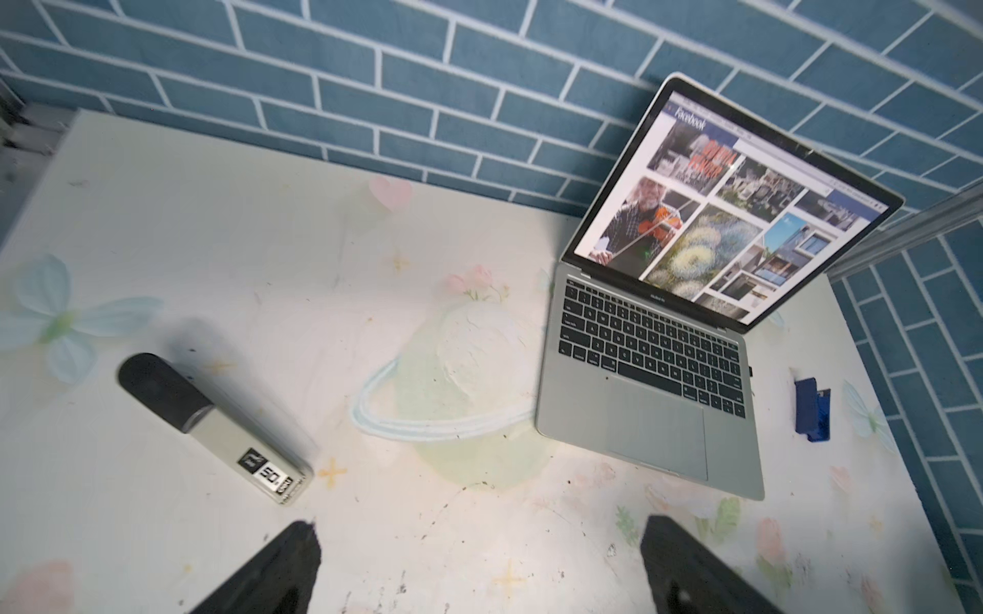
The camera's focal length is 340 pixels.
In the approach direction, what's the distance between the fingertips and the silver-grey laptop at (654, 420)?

26.0 cm.

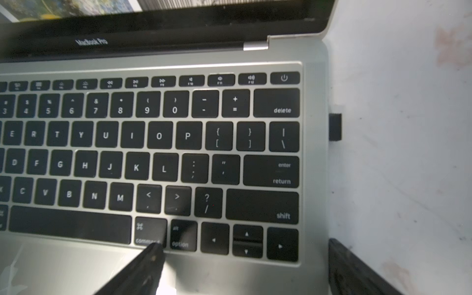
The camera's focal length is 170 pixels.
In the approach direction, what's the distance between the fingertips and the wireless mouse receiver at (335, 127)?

3.2 cm.

